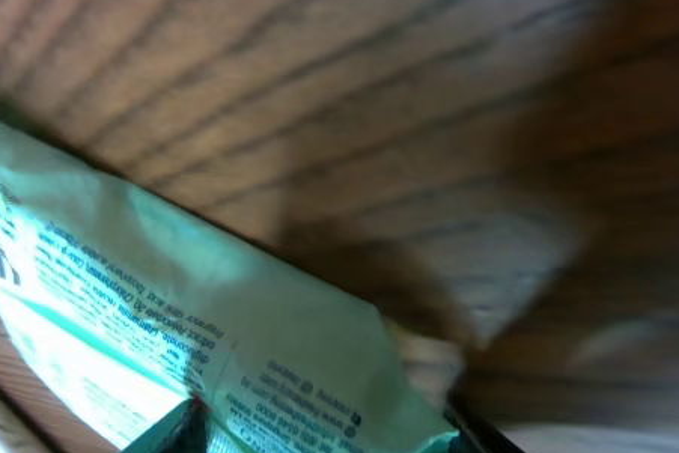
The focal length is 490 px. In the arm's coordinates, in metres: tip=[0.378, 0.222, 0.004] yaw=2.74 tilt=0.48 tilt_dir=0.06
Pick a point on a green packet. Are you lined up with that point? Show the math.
Green packet: at (155, 315)
Going straight down, the gripper lands at: (319, 427)
Error right in the image ≈ -0.038 m
Error up in the image ≈ 0.013 m
Image right, in the arm's axes = (cos(yaw), sin(yaw)) = (cos(2.74), sin(2.74)) = (-0.920, 0.391)
Image up, in the arm's axes = (-sin(yaw), cos(yaw)) = (-0.391, -0.920)
Move = error right × image right + error up × image up = -0.038 × (-0.920, 0.391) + 0.013 × (-0.391, -0.920) = (0.030, -0.027) m
New position = tip + move = (0.378, 0.222) + (0.030, -0.027) = (0.408, 0.195) m
Length of the move = √(0.030² + (-0.027)²) = 0.040 m
Lined up (within 0.02 m)? 0.040 ≥ 0.02, so no
